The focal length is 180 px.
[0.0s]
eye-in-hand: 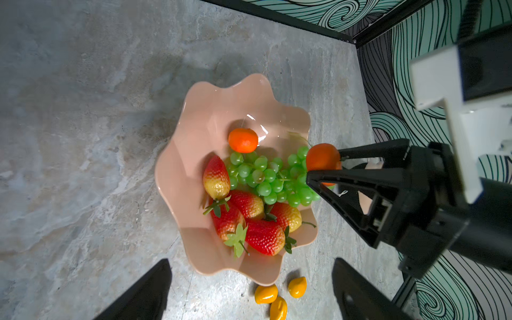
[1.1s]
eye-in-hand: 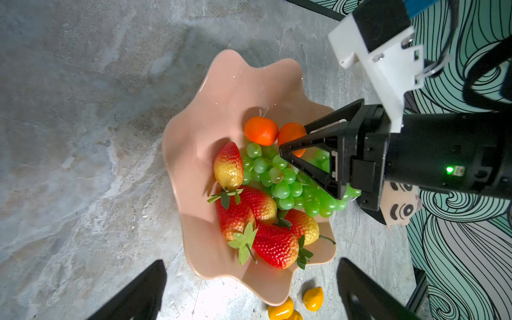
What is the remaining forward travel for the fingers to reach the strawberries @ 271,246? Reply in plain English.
About 7.7cm, forward only.
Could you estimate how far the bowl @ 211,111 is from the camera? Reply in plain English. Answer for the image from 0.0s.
Maybe 23.4cm.
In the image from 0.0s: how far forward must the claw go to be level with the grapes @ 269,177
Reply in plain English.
Estimated 15.4cm.
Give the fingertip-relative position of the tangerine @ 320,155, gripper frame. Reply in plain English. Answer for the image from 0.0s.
You'd move 7.1cm right, 1.2cm up and 10.6cm forward.
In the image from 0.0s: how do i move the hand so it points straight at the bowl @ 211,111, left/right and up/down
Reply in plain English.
That's 5.4cm left and 4.0cm up.
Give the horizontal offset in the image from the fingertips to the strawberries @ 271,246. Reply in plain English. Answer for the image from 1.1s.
2.2cm right, more or less.
